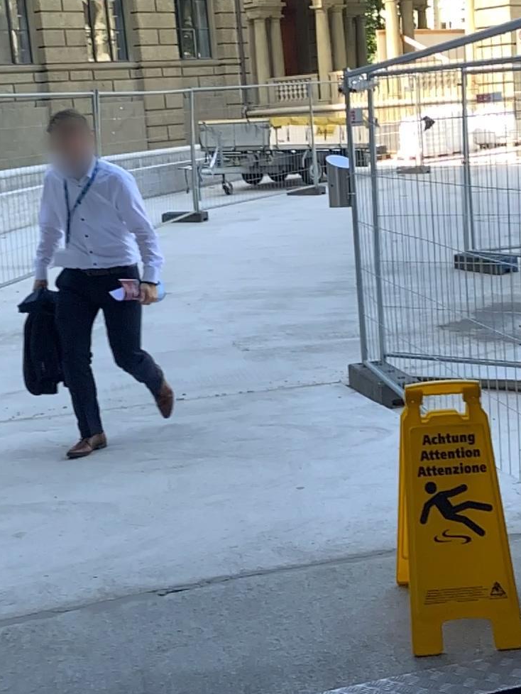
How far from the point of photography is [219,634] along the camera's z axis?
302cm

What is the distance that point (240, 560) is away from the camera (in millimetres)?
3539

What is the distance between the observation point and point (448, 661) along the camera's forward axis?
2.77 metres

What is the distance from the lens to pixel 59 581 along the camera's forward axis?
3.51 metres

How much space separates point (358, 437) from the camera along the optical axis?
5015mm

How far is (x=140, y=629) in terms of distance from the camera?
3.10 meters

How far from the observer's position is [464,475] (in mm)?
2903
